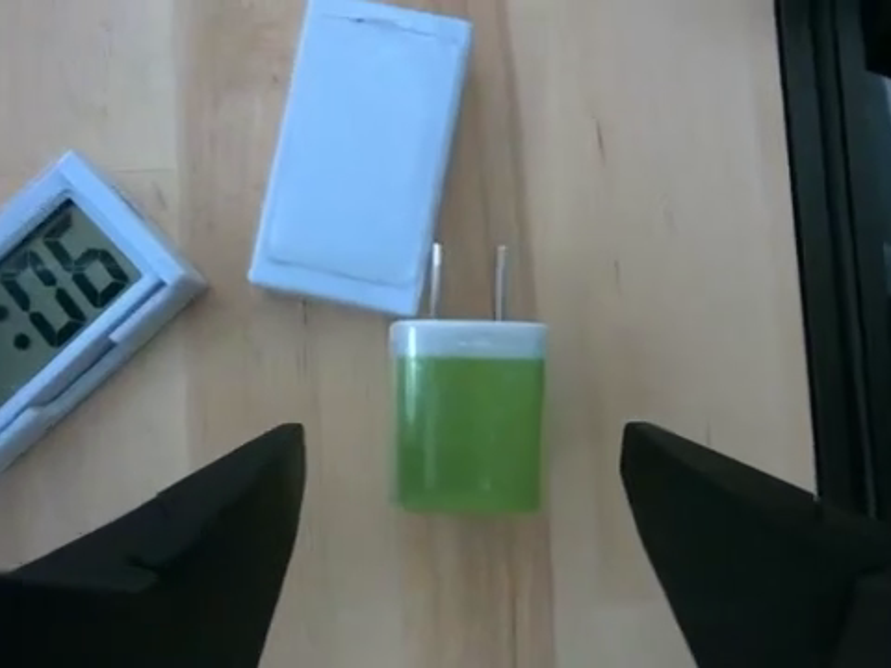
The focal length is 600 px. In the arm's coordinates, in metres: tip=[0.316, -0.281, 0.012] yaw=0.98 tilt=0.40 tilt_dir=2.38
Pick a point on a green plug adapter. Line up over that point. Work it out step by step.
Green plug adapter: pixel (464, 412)
Going straight down, the gripper lands at: (469, 444)
Error right in the image: about -0.002 m
Error up in the image: about 0.006 m
Image right, in the arm's axes = (cos(yaw), sin(yaw)) = (cos(0.98), sin(0.98)) = (0.557, 0.830)
Image up, in the arm's axes = (-sin(yaw), cos(yaw)) = (-0.830, 0.557)
Move = error right * image right + error up * image up = -0.002 * (0.557, 0.830) + 0.006 * (-0.830, 0.557) = (-0.006, 0.002) m
Goal = tip + move = (0.316, -0.281) + (-0.006, 0.002) = (0.310, -0.279) m
Distance to move = sqrt((-0.006)^2 + 0.002^2) = 0.006 m
Lined up before moving (within 0.02 m)? 0.006 < 0.02, so yes
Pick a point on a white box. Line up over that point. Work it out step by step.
White box: pixel (362, 149)
Going straight down, the gripper lands at: (469, 444)
Error right in the image: about -0.018 m
Error up in the image: about 0.056 m
Image right, in the arm's axes = (cos(yaw), sin(yaw)) = (cos(0.98), sin(0.98)) = (0.557, 0.830)
Image up, in the arm's axes = (-sin(yaw), cos(yaw)) = (-0.830, 0.557)
Move = error right * image right + error up * image up = -0.018 * (0.557, 0.830) + 0.056 * (-0.830, 0.557) = (-0.057, 0.016) m
Goal = tip + move = (0.316, -0.281) + (-0.057, 0.016) = (0.259, -0.265) m
Distance to move = sqrt((-0.057)^2 + 0.016^2) = 0.059 m
Lined up before moving (within 0.02 m)? 0.059 >= 0.02, so no
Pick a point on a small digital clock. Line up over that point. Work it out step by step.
Small digital clock: pixel (10, 316)
Going straight down, the gripper lands at: (469, 444)
Error right in the image: about -0.087 m
Error up in the image: about 0.024 m
Image right, in the arm's axes = (cos(yaw), sin(yaw)) = (cos(0.98), sin(0.98)) = (0.557, 0.830)
Image up, in the arm's axes = (-sin(yaw), cos(yaw)) = (-0.830, 0.557)
Move = error right * image right + error up * image up = -0.087 * (0.557, 0.830) + 0.024 * (-0.830, 0.557) = (-0.068, -0.059) m
Goal = tip + move = (0.316, -0.281) + (-0.068, -0.059) = (0.248, -0.340) m
Distance to move = sqrt((-0.068)^2 + (-0.059)^2) = 0.090 m
Lined up before moving (within 0.02 m)? 0.090 >= 0.02, so no
